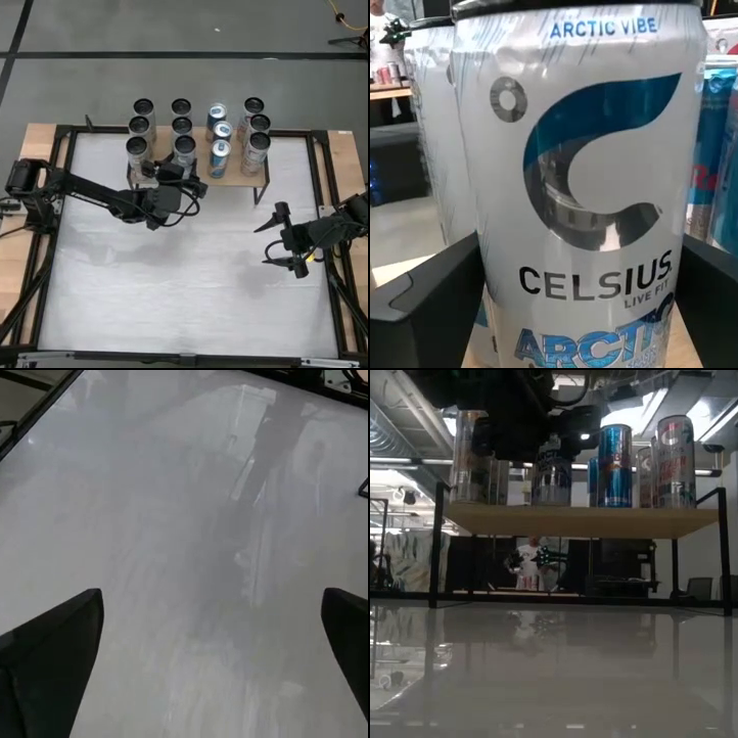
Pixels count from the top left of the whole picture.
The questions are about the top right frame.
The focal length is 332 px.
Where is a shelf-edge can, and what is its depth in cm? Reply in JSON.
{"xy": [586, 185], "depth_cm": 6.5}
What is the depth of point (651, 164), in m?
0.07
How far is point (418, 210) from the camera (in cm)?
245.1
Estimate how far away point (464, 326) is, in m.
0.08
